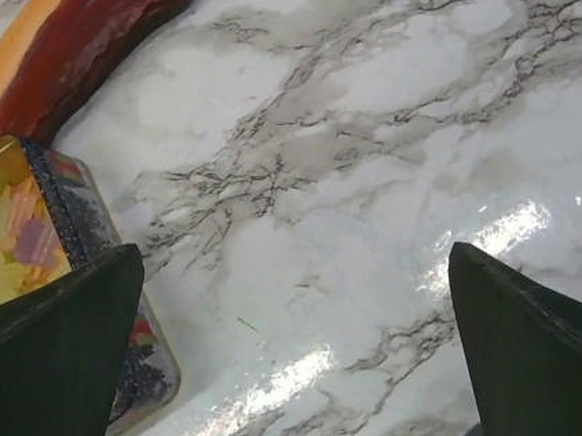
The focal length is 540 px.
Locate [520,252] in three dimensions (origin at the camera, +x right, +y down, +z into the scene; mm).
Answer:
(113, 17, 262)

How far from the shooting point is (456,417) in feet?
0.841

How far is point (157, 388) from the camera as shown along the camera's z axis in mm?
284

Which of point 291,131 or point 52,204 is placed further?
point 291,131

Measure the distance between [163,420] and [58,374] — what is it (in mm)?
216

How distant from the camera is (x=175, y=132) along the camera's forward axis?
1.111 ft

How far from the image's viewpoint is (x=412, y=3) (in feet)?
1.006

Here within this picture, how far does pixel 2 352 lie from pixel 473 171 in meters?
0.241

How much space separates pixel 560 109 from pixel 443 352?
13.8 cm

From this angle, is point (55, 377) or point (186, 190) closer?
point (55, 377)

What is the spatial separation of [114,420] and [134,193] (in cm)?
13.5

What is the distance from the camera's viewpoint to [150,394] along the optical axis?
0.917ft

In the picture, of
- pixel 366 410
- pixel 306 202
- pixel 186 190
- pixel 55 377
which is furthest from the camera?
pixel 186 190

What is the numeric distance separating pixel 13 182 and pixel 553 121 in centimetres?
32.2

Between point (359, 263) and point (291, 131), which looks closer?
point (359, 263)

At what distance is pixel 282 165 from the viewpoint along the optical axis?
31.1 centimetres

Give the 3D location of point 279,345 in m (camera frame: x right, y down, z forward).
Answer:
(-0.006, 0.067, 0.290)

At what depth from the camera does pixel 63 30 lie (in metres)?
0.350

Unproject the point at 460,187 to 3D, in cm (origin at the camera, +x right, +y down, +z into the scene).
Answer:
(8.8, -1.6, 27.7)

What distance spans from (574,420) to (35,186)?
1.112 ft

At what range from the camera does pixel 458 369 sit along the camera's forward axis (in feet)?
0.854

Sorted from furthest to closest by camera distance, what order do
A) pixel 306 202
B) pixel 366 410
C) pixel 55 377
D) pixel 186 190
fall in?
1. pixel 186 190
2. pixel 306 202
3. pixel 366 410
4. pixel 55 377

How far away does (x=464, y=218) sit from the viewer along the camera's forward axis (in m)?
0.273
